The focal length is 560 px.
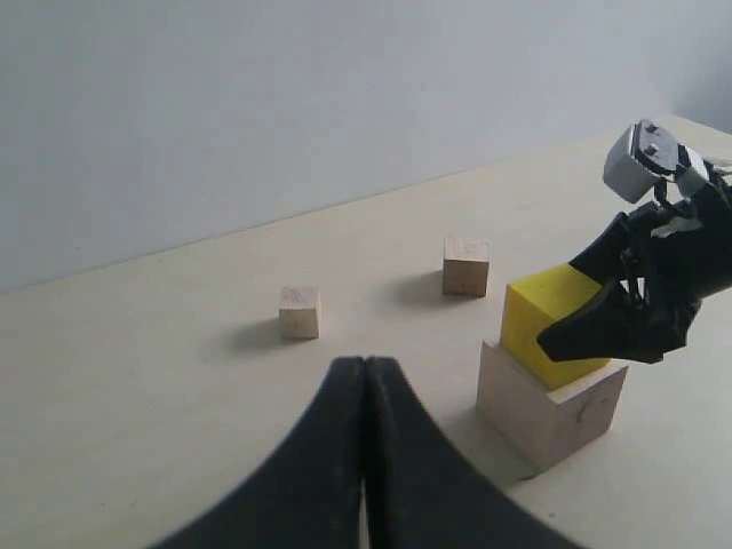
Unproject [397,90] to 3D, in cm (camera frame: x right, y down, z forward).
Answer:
(4.6, -21.8, 77.7)

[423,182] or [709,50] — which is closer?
[423,182]

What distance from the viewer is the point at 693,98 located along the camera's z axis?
3.549ft

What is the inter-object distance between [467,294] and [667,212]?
30.1 centimetres

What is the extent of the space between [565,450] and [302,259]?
38.4 cm

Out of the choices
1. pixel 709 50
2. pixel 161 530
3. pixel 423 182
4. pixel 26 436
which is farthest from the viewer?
pixel 709 50

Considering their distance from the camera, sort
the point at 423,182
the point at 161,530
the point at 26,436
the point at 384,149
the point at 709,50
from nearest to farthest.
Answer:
the point at 161,530 < the point at 26,436 < the point at 384,149 < the point at 423,182 < the point at 709,50

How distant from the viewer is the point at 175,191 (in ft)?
2.314

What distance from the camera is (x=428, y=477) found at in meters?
0.074

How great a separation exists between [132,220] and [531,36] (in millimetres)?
615

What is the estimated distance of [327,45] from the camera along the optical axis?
27.56 inches

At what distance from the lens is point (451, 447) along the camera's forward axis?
8.3cm

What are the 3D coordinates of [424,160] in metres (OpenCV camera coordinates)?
(0.093, -0.135, 0.859)

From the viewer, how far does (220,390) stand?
536mm

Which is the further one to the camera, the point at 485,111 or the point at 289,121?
the point at 485,111

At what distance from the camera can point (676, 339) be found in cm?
34.1

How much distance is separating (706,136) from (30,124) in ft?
3.335

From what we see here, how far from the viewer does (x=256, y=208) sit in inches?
30.30

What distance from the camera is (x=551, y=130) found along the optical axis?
3.122ft

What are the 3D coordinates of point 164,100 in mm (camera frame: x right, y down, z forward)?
(-228, -170, 645)

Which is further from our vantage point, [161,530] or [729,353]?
[729,353]

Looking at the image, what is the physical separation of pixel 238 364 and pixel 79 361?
162 millimetres

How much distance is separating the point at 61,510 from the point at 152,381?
5.31 inches
